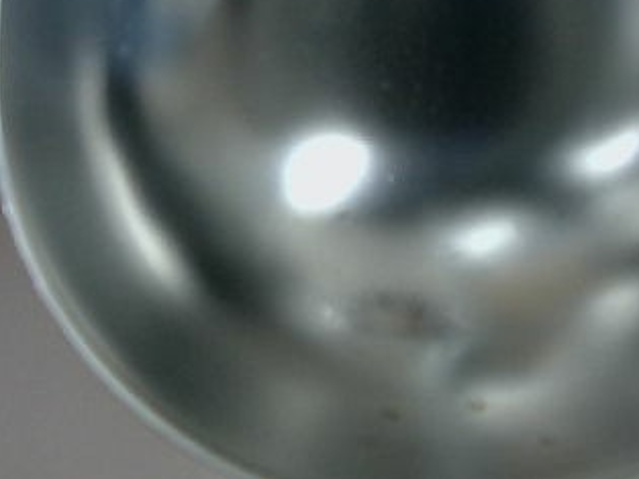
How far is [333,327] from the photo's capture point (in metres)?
0.129

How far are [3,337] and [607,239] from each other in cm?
34.7

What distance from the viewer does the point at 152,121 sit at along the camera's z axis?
5.39 inches

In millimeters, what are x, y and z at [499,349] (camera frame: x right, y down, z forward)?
(24, 15, 126)

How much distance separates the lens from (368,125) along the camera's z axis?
13.6 centimetres

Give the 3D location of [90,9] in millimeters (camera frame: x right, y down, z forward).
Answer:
(-34, -34, 140)

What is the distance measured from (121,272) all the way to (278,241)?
2.2cm

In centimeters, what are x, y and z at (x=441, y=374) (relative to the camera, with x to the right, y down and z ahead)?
(1.6, 1.8, 12.5)

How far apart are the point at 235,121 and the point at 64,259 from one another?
0.030 m

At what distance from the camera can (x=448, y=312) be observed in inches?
5.07

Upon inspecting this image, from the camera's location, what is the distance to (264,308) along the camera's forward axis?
0.426ft

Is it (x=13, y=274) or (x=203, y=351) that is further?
(x=13, y=274)

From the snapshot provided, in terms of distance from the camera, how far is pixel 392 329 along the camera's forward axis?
128 mm

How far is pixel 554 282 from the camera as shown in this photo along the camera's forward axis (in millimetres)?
130

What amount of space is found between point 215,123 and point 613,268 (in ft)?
0.197

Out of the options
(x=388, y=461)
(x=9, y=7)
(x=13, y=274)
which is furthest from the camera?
(x=13, y=274)

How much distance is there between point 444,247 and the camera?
13.2 cm

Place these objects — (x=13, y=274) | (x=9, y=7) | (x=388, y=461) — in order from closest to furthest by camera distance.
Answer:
(x=388, y=461) → (x=9, y=7) → (x=13, y=274)

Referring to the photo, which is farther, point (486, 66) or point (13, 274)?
point (13, 274)

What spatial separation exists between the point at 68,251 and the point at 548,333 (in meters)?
0.066

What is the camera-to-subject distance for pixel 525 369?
0.125m
